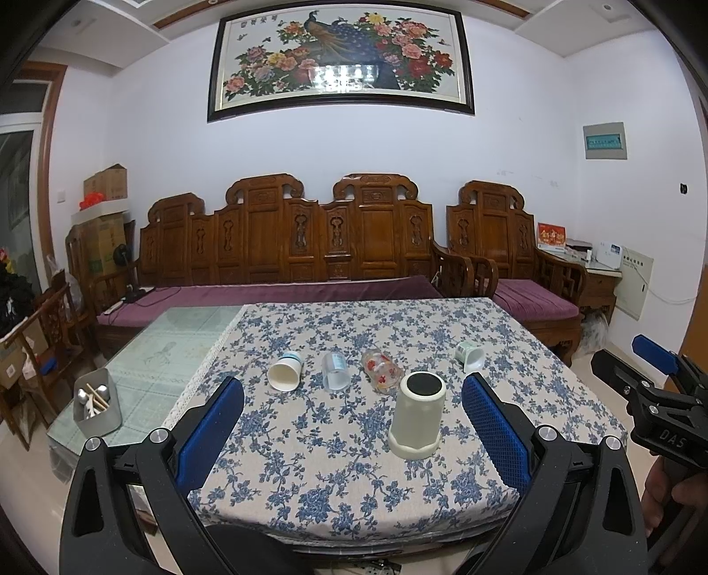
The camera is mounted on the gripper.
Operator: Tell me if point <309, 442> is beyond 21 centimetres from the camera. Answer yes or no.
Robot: Yes.
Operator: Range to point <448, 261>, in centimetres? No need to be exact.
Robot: 132 centimetres.
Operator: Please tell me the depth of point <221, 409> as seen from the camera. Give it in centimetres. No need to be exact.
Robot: 9 centimetres.
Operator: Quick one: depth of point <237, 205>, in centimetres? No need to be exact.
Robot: 158 centimetres.
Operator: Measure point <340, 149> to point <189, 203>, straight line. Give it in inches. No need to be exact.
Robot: 43 inches.
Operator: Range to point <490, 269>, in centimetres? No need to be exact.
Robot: 111 centimetres.
